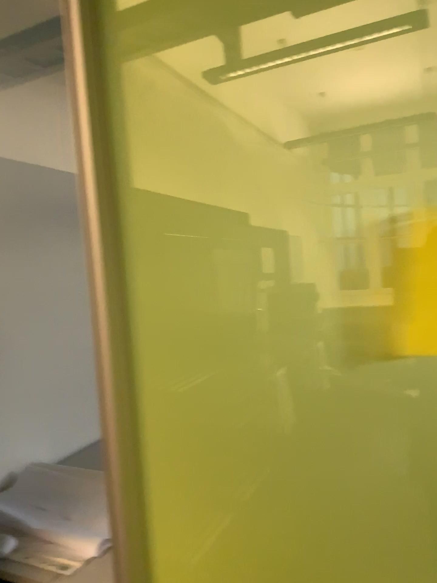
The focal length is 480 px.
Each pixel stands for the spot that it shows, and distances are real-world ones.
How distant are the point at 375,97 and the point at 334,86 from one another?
0.23 ft

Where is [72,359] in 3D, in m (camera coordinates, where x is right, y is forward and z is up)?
(-0.67, 2.24, -0.35)

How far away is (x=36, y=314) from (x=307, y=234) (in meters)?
1.58

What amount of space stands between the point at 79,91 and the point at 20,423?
4.99ft

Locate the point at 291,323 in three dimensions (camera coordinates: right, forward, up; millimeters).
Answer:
(131, 857, -68)

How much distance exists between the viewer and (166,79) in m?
0.94

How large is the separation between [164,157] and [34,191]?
1.40 m

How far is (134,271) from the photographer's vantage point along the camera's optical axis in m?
0.99

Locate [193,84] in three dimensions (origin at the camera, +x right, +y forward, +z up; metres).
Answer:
(-0.05, 0.91, 0.38)

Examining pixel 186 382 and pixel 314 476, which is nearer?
pixel 314 476

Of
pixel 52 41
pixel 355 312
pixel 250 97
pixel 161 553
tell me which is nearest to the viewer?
pixel 355 312

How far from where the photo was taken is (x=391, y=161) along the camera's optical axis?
2.52ft

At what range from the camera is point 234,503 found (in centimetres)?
92

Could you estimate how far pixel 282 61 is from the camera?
0.84 metres

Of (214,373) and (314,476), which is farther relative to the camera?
(214,373)

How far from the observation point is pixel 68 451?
215cm

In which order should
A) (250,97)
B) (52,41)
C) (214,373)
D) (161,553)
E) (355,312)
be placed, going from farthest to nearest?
(52,41) → (161,553) → (214,373) → (250,97) → (355,312)

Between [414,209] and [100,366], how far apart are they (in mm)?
672

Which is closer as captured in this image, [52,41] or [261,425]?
[261,425]

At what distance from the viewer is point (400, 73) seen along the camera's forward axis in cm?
75

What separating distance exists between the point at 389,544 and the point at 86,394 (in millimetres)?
1692

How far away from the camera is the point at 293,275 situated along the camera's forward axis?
2.79 feet

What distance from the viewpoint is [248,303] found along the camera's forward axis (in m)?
0.89
